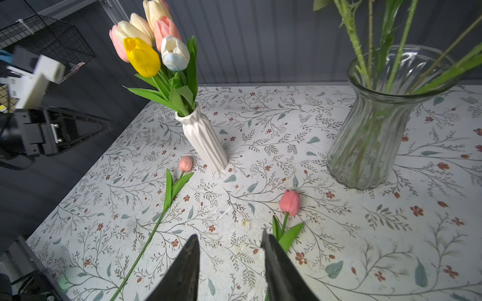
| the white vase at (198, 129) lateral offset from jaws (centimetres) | left 7.4 |
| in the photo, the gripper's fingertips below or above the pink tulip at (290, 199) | below |
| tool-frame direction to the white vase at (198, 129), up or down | down |
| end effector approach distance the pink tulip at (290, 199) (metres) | 0.185 |
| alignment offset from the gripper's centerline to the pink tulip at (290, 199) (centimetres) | right 10.6, then down 13.7 |
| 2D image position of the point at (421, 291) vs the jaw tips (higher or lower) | lower |
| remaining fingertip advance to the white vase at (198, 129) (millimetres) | 258 |
